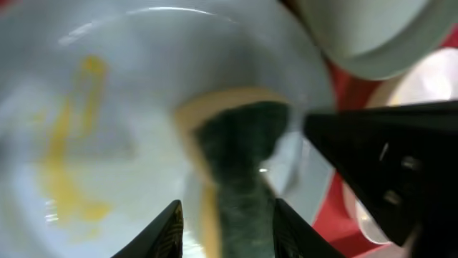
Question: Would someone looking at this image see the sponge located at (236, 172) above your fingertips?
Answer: yes

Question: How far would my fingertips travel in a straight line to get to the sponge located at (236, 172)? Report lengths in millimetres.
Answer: 18 millimetres

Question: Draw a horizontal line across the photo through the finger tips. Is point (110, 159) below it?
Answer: no

